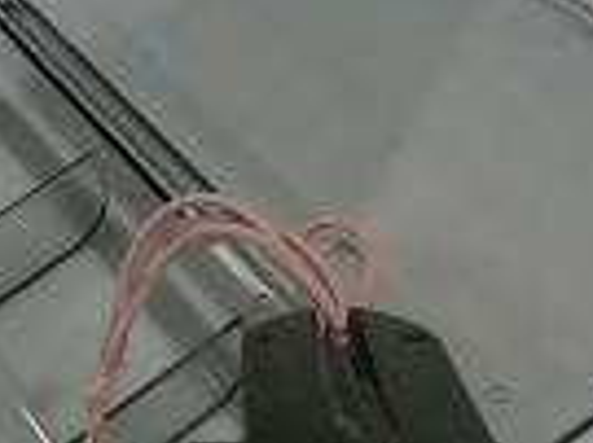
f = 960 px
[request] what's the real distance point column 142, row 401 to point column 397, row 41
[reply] 12.0 centimetres
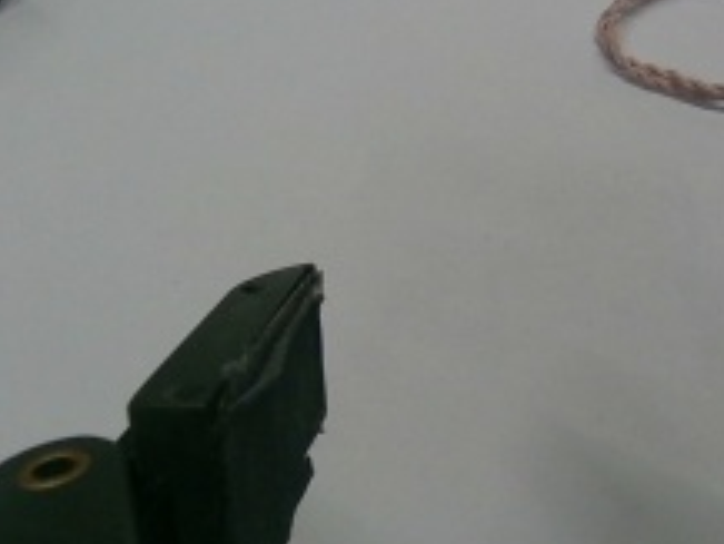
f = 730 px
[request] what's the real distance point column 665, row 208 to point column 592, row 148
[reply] 2.6 centimetres
